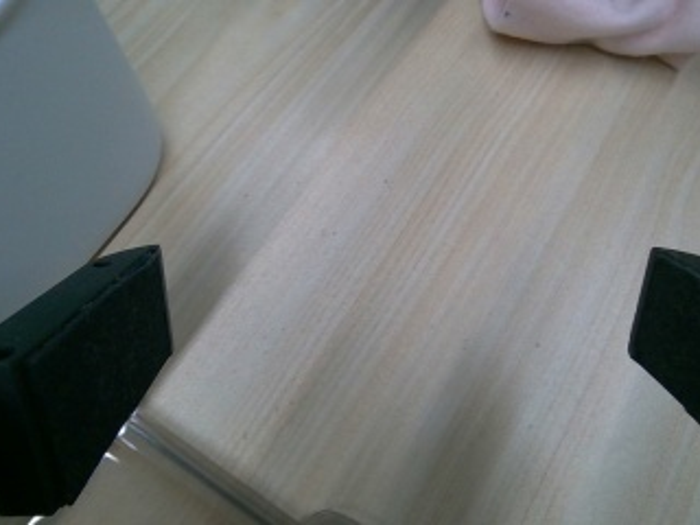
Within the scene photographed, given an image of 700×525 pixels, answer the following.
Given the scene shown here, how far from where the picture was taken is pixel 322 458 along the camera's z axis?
5.12 inches

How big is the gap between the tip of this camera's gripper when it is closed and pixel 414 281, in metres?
0.037

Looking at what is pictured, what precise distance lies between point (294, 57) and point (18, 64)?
0.103 meters

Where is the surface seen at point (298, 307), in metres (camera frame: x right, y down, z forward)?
(-0.016, 0.014, 0.146)

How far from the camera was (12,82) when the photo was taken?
0.099 m

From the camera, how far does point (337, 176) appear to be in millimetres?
162

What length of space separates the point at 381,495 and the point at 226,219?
9.6 cm

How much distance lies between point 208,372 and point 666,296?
116mm

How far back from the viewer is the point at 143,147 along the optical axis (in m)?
0.150

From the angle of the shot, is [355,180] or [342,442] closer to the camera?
[342,442]

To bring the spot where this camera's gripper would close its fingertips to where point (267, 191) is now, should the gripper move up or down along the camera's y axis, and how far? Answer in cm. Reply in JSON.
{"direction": "up", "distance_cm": 2.6}

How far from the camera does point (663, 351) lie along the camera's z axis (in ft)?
0.263

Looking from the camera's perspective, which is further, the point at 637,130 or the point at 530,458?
the point at 637,130

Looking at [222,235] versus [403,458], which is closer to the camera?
[403,458]

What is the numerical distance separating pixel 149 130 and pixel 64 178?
0.117 feet

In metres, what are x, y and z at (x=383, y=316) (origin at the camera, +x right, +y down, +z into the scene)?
(0.010, 0.016, 0.144)

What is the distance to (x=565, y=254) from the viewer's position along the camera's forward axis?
148 mm

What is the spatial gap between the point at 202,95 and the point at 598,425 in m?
0.171

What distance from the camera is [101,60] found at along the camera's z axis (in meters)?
0.122

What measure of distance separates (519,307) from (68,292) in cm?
11.8

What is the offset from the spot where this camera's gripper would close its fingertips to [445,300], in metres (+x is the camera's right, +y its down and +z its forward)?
(0.015, 0.010, 0.033)

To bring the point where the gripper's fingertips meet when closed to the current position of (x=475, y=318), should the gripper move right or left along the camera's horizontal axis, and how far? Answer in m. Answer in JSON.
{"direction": "right", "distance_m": 0.024}

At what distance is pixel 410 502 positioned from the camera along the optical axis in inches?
4.92

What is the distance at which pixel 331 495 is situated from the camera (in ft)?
0.415

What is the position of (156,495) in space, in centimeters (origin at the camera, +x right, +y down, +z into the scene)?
(-5.2, 6.3, 12.9)
